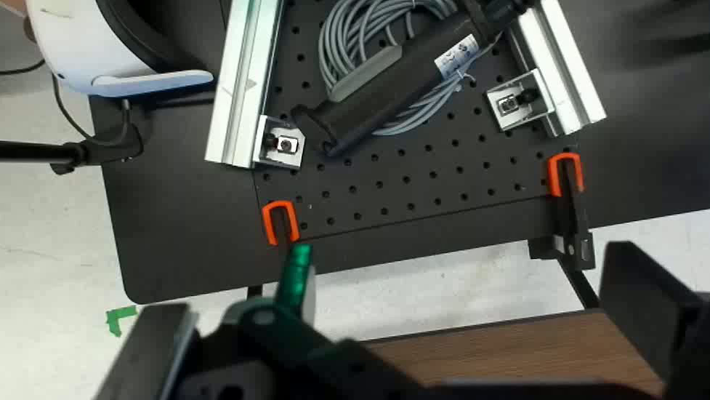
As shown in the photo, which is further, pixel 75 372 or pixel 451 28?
pixel 75 372

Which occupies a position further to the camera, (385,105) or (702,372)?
(385,105)

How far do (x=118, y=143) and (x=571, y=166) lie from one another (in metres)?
0.431

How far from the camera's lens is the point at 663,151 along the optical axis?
0.536 m

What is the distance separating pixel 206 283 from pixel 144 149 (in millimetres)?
148

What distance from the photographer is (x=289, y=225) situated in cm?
53.7

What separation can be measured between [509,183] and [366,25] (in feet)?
0.686

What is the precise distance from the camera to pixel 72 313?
1225 mm

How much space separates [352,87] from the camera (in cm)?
48.0

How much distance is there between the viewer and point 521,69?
0.527m

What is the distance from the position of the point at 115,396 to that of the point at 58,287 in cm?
130.3

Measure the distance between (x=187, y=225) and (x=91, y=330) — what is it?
84.9cm

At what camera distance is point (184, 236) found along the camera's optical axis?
54.6 centimetres

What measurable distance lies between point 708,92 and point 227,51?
48.0cm

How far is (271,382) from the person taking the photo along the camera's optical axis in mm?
111

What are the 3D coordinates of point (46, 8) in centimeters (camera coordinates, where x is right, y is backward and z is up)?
(-25.7, -45.5, 16.0)

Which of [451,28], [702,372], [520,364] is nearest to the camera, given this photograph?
[702,372]

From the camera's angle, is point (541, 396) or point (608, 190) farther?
point (608, 190)

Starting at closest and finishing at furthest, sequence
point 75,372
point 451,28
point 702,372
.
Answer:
point 702,372 < point 451,28 < point 75,372

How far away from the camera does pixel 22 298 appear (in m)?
1.222

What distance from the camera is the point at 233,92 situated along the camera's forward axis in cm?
50.2

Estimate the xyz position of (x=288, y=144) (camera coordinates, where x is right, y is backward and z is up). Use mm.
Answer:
(-65, -527, 55)

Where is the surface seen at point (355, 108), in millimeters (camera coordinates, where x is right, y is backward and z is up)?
(0, -476, 81)
